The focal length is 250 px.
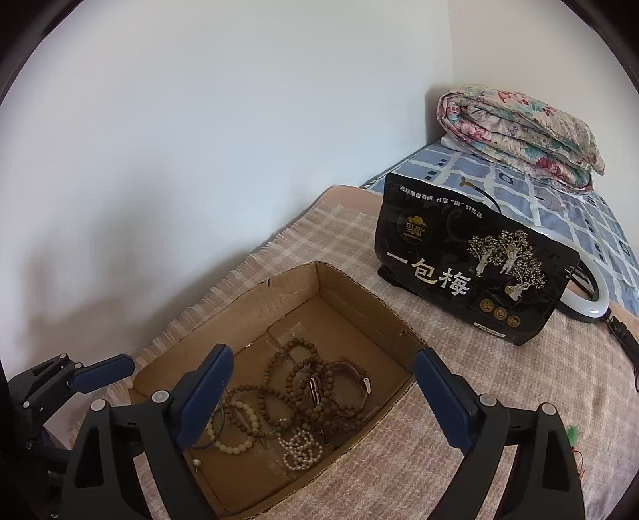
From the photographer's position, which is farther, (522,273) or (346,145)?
(346,145)

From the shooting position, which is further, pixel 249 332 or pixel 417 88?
pixel 417 88

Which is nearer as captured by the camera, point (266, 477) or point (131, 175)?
point (266, 477)

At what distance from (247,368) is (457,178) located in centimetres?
71.1

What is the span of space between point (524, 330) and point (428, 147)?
0.888 meters

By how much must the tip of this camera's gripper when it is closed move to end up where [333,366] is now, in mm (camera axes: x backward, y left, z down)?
(-103, -11, 51)

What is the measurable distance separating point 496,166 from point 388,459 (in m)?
0.979

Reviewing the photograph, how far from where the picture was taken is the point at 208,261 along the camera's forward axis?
0.351m

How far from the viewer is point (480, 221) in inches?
8.02

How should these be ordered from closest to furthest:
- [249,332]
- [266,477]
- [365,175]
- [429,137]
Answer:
[266,477] < [249,332] < [365,175] < [429,137]

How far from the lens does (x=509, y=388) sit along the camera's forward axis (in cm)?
19.7

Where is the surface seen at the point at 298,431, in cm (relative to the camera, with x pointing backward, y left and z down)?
(-20.1, 2.2, 14.6)

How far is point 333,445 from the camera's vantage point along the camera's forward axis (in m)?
0.190

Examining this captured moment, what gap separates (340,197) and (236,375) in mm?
380

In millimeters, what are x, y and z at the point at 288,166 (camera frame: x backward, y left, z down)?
(-397, 58, -194)

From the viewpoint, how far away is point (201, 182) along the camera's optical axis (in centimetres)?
28.8

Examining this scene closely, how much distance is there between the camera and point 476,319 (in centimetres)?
25.2

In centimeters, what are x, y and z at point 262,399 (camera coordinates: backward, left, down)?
(-22.7, 6.1, 12.6)

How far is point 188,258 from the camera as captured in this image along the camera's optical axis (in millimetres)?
319

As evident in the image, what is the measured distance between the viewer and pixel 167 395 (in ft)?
0.218

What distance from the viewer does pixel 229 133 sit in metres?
0.285

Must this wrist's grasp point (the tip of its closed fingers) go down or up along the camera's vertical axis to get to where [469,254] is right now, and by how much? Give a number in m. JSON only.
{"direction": "up", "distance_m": 0.061}

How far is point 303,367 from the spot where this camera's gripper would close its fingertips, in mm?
124

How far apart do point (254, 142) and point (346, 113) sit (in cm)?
24.6

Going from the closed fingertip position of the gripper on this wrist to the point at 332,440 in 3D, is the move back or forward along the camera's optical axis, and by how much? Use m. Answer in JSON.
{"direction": "forward", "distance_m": 0.062}

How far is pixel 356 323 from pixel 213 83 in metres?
0.360

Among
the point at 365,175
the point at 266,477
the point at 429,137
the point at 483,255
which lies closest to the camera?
the point at 266,477
